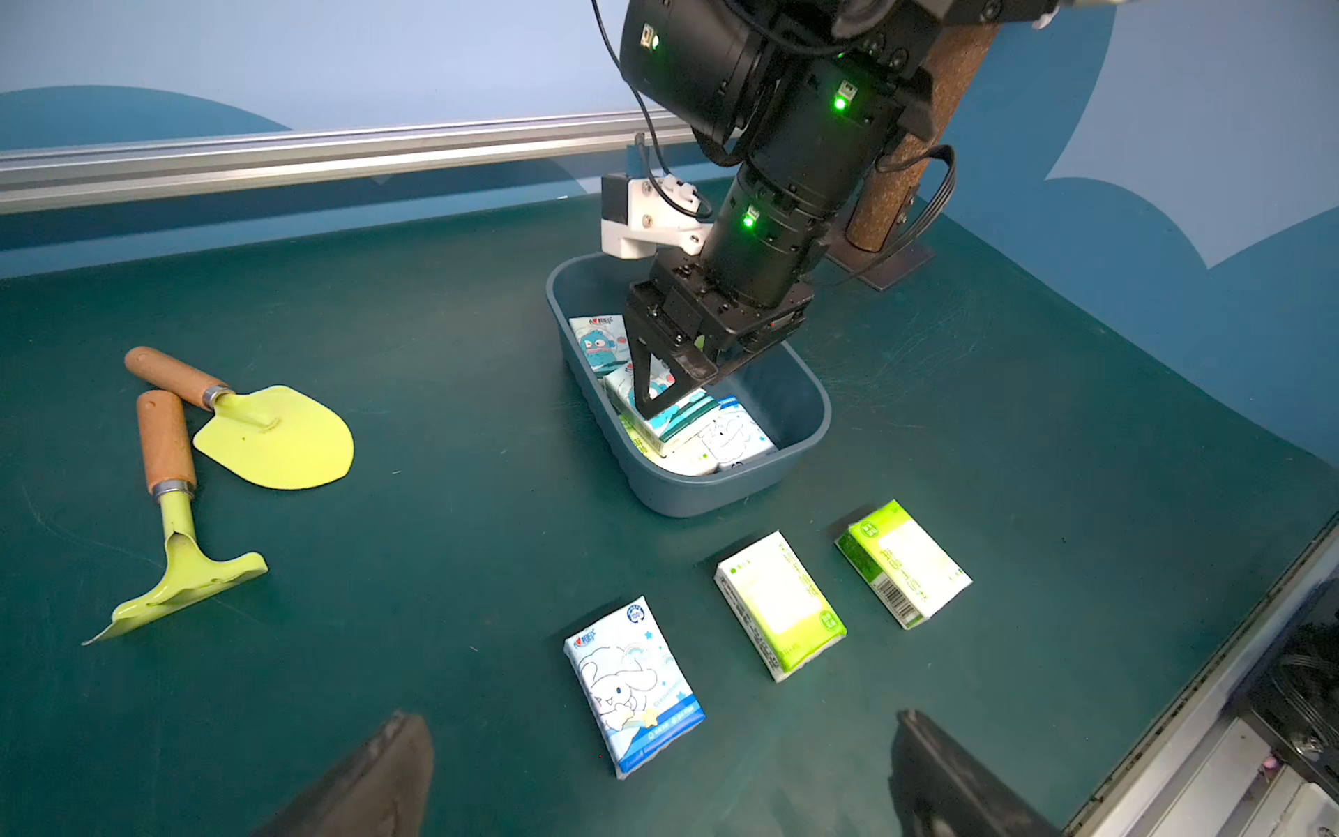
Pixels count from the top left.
Before I do anything, I need to know how wide the blue-white pack near (639, 692) is. Tell me briefly.
Best guess: 0.050 metres.
Which one is more in the foreground, the end lime pack near (909, 570) or the grey-blue storage box? Answer in a sentence.
That's the end lime pack.
